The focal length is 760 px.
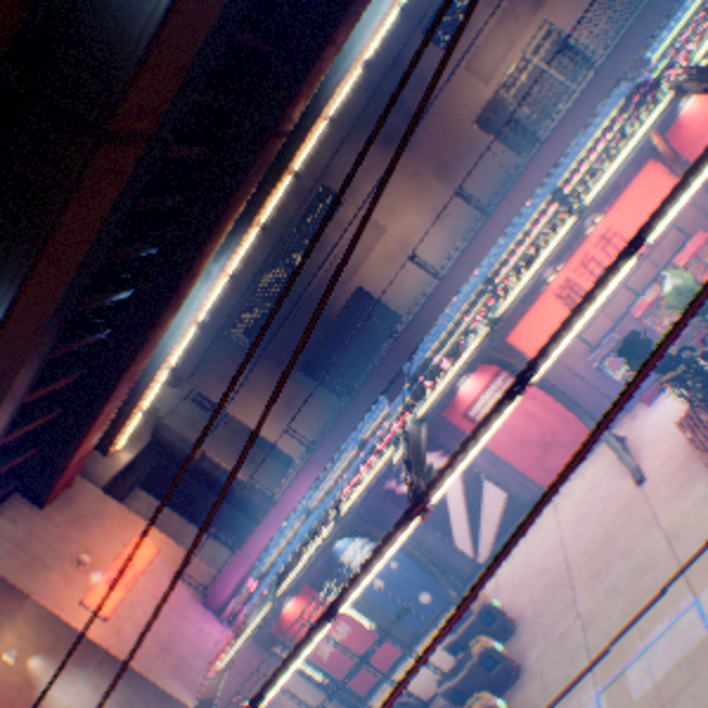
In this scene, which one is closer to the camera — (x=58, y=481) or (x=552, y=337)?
(x=552, y=337)

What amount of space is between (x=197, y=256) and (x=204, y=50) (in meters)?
6.98

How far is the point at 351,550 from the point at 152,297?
11.1 m

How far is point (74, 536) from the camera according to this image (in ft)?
90.1

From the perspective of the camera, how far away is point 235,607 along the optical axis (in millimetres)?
17865

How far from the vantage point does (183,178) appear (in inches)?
904

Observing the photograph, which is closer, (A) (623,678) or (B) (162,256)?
(A) (623,678)

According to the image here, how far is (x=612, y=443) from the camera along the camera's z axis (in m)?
21.9

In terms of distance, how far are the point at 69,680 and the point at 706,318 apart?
22282 mm

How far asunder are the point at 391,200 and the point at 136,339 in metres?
22.5

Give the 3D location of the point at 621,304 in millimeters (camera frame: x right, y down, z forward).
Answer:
(8106, -1541, 23209)

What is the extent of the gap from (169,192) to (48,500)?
493 inches

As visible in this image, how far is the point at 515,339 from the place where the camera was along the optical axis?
23.7 metres

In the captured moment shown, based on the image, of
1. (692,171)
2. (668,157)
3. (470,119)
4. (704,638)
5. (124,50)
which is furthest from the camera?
(470,119)

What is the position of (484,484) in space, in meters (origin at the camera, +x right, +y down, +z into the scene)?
(4.29, 4.29, 25.37)

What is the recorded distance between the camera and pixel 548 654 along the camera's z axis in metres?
19.1

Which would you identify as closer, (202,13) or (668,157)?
(202,13)

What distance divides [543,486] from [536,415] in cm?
249

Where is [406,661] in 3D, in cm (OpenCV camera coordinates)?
(184, 1102, 2750)

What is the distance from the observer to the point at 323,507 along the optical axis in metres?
26.6

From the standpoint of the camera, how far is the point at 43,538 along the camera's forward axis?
26495mm

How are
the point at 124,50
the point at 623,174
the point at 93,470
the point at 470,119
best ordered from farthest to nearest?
the point at 470,119, the point at 93,470, the point at 623,174, the point at 124,50

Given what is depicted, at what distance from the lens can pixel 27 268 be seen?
1281 cm
